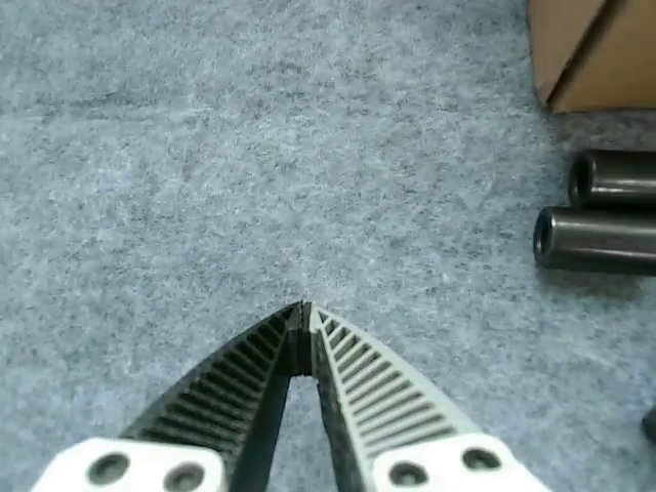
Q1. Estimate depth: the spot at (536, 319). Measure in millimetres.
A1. 134 mm.

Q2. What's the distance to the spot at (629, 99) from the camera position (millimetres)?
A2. 137 mm.

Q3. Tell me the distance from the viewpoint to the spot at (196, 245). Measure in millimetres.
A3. 148 mm.

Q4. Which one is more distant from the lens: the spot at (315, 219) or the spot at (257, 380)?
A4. The spot at (315, 219).

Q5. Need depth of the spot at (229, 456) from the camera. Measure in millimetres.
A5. 78 mm.

